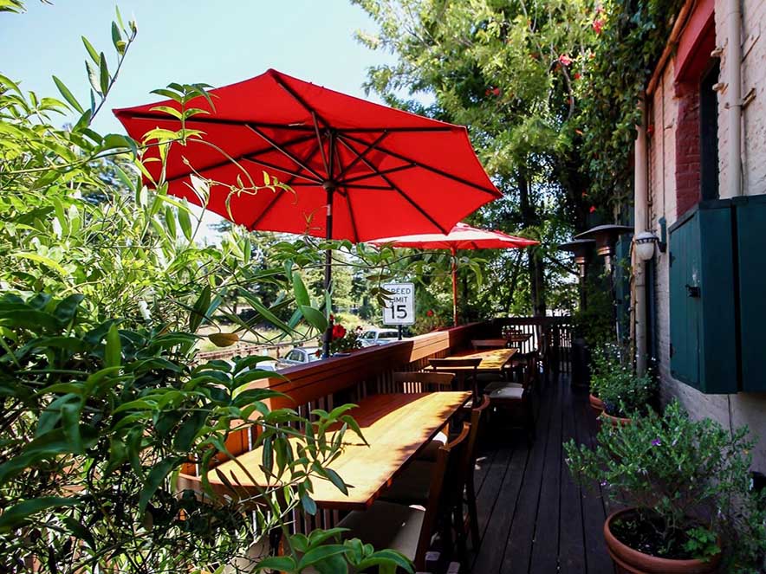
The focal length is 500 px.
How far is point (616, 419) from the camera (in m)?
3.57
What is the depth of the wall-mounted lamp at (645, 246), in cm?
401.2
